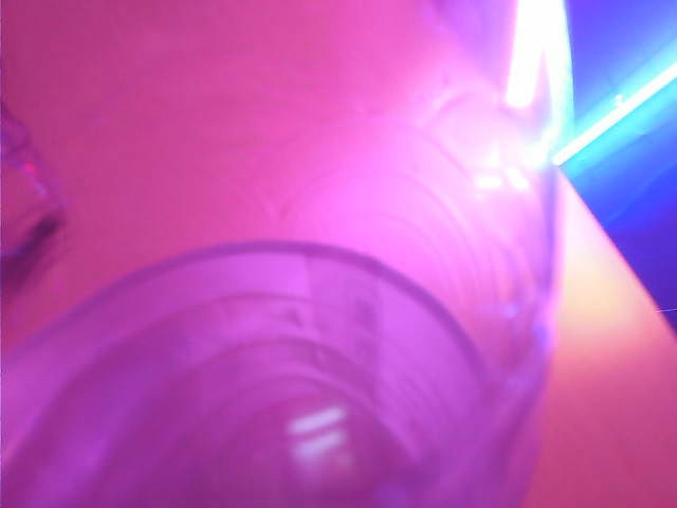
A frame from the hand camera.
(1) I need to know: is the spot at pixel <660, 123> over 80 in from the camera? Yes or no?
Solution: No.
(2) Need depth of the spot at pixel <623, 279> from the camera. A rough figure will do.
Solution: 47 cm.
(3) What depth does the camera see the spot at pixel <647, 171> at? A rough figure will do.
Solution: 145 cm.
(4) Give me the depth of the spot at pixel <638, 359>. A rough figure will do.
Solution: 42 cm.
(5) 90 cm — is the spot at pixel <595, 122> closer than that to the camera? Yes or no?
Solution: No.
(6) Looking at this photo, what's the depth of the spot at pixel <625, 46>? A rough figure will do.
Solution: 141 cm.
